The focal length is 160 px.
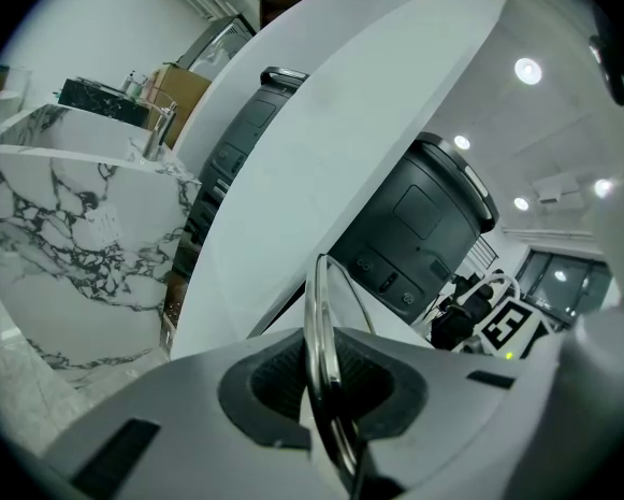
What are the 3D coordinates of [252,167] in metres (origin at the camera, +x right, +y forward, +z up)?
(-0.111, 0.274, 0.154)

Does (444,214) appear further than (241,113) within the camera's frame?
No

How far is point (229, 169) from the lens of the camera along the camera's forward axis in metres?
0.65

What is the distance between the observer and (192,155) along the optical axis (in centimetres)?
70.8

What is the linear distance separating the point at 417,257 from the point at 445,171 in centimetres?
31.3

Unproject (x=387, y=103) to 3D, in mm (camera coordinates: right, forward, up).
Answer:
(120, 192, 236)

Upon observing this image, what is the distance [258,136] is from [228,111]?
35.2 centimetres

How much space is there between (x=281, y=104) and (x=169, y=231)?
2.225 ft

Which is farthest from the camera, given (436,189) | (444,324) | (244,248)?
(444,324)

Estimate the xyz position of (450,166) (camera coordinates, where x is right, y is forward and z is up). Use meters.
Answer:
(0.460, 0.401, 0.278)

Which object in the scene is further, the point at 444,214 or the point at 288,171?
the point at 444,214

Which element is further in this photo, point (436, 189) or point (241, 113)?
point (241, 113)

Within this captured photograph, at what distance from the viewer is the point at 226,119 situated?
0.69m

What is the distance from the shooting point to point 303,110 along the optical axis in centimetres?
23.4

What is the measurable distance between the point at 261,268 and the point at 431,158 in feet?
2.00

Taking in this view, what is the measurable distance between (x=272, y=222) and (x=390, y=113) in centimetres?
26.6

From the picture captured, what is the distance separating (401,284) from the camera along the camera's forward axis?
20.73 inches

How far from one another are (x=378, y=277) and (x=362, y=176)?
0.40 m

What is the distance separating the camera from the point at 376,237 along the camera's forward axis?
508 mm

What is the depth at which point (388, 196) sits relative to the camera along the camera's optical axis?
0.48 m

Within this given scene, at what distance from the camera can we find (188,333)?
1.308 ft

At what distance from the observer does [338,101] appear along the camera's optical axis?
8.43 inches

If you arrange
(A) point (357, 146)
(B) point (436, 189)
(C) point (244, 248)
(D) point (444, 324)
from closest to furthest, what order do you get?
(A) point (357, 146), (C) point (244, 248), (B) point (436, 189), (D) point (444, 324)
